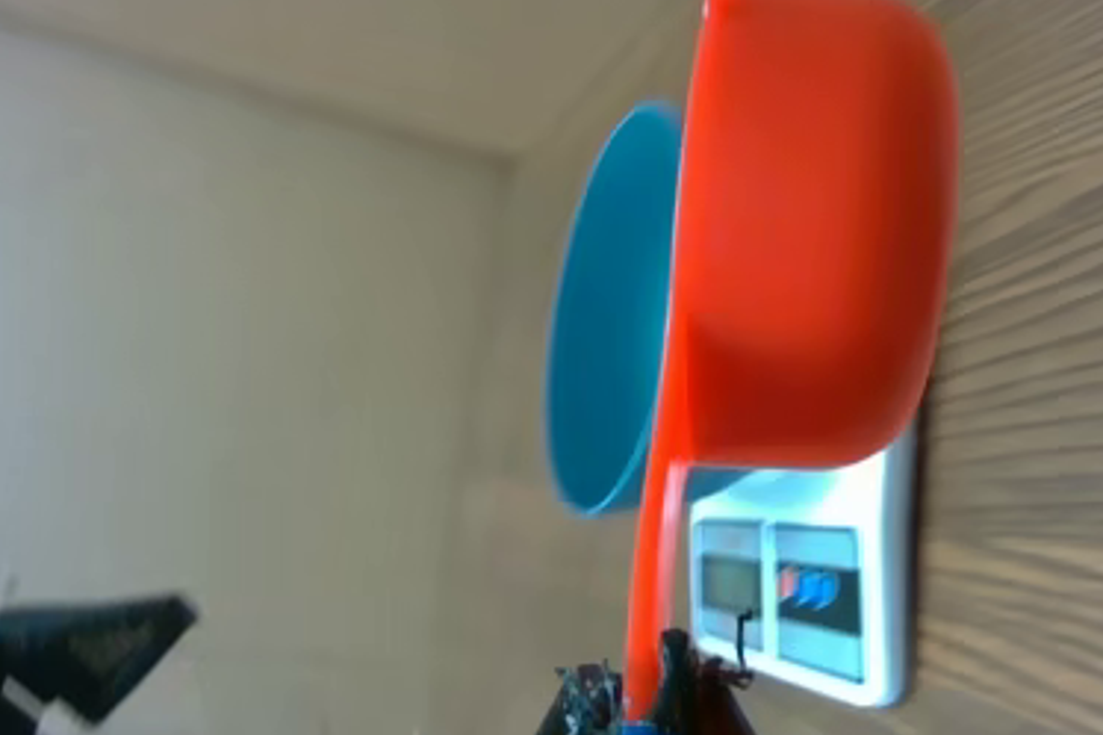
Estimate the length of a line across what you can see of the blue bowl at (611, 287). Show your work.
Actual size ≈ 16.8 cm
Edges: (587, 513), (632, 111)
Size in pixels = √((632 - 587)² + (513 - 111)²) = 405 px
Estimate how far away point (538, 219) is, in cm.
99.5
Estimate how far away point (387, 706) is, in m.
1.110
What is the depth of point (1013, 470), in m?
0.308
